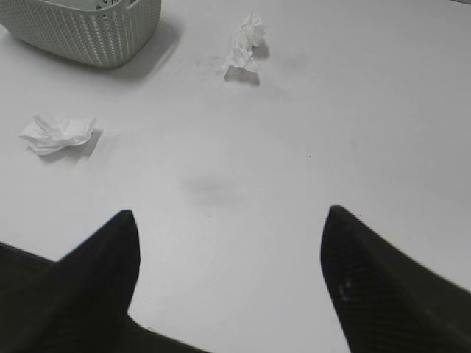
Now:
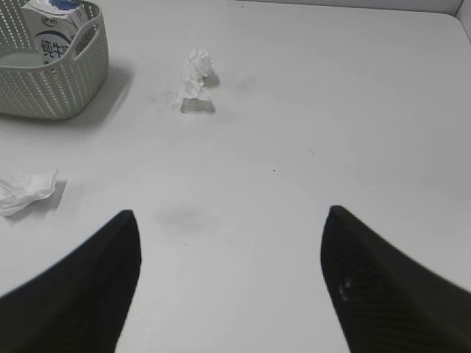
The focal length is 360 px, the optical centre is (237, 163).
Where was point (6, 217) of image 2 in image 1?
[40, 156]
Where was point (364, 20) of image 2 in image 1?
[436, 10]
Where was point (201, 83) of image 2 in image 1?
[250, 52]
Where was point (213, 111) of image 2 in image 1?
[257, 84]
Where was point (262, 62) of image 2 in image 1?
[317, 39]
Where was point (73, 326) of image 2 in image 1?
on the gripper
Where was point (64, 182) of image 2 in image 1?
[99, 132]
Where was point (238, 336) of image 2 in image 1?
[247, 316]
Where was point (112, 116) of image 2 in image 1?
[156, 73]
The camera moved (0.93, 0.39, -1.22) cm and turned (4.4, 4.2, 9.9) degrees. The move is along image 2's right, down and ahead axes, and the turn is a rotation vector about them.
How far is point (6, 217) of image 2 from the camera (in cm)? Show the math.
In image 1: (40, 156)
Lens distortion: small
Without the rotation = (40, 156) rotated by (-4.4, -4.2, -9.9) degrees = (7, 222)
Parallax in y = 222 − 217 = 5 px, too small to triangulate
Depth by eye ≈ 37.3 cm
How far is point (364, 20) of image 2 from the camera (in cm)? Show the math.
In image 1: (436, 10)
Lens distortion: small
Without the rotation = (436, 10) rotated by (-4.4, -4.2, -9.9) degrees = (373, 19)
Parallax in x = 373 − 364 = 9 px, too small to triangulate
Depth by eye ≈ 59.1 cm
